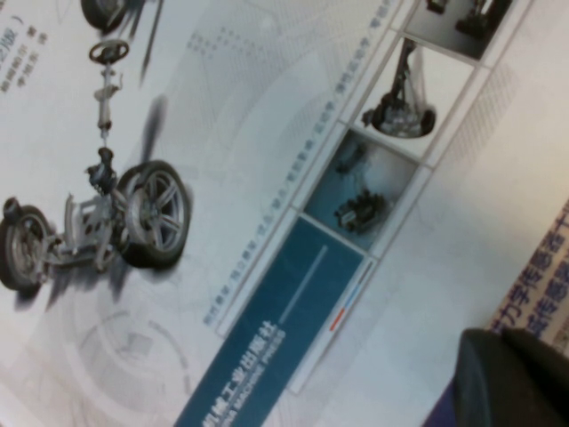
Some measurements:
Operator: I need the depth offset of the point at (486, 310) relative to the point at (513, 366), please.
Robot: My estimate is 3.9 centimetres.
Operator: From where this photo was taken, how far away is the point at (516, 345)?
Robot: It's 9.7 centimetres away.
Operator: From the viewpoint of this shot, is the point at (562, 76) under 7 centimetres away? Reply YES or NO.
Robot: NO
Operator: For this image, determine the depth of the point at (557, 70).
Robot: Somewhere near 12.8 centimetres.
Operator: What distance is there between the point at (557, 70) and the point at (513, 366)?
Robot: Somewhere around 7.6 centimetres.
